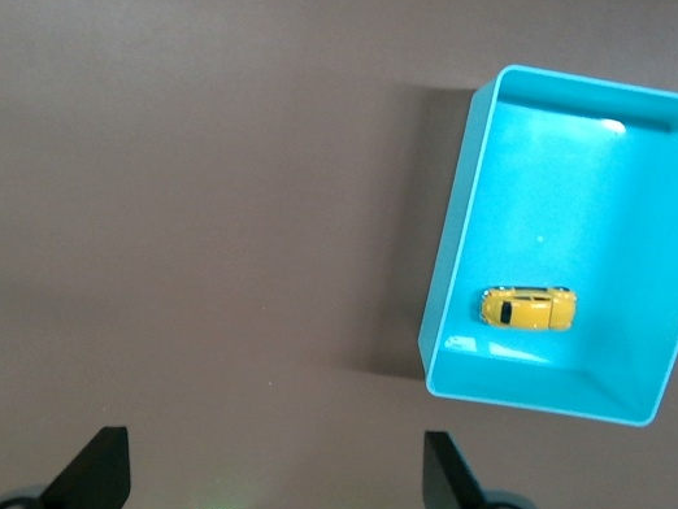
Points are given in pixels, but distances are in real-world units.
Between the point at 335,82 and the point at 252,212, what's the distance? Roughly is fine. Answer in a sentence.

The straight-line distance between the point at 335,82 and the point at 252,212 is 17 centimetres.

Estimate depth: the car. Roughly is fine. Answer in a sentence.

The distance between the camera and the car comes out to 56 centimetres.

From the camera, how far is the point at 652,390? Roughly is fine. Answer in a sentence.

From the lens, the point at 652,390 is about 52 centimetres away.

